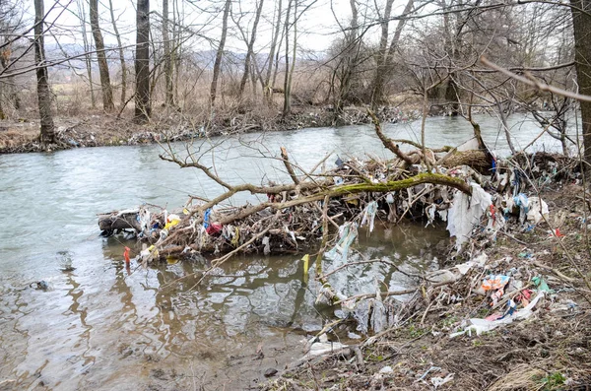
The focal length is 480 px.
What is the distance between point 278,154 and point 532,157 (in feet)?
25.1

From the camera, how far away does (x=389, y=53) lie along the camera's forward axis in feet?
49.6

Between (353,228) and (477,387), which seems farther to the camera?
(353,228)

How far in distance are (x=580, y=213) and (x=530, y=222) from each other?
1.82 feet

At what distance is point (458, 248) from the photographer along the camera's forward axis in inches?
237

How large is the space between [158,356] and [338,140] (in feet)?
44.8

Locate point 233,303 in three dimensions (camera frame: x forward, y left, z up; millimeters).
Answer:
(5242, 669, -1178)

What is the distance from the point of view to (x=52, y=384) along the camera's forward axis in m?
3.74

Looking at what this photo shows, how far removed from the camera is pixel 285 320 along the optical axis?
15.8ft

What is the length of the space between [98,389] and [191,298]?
179 centimetres

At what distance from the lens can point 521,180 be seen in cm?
740

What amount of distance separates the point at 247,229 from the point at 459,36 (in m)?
4.42

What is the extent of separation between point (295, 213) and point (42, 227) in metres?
4.57

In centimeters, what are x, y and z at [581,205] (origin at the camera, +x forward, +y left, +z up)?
(590, -350, -12)

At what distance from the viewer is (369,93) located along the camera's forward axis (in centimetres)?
2333

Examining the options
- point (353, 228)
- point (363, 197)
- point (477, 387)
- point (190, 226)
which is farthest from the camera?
point (363, 197)

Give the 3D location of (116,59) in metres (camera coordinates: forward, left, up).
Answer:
(3.22, 1.19, 0.91)

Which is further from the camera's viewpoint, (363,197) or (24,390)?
(363,197)

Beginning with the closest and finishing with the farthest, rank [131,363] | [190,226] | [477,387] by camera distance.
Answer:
1. [477,387]
2. [131,363]
3. [190,226]

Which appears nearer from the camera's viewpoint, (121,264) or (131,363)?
(131,363)

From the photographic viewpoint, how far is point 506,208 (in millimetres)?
5883

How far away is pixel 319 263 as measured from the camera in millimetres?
4684

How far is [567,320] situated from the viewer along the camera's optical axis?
3055 millimetres
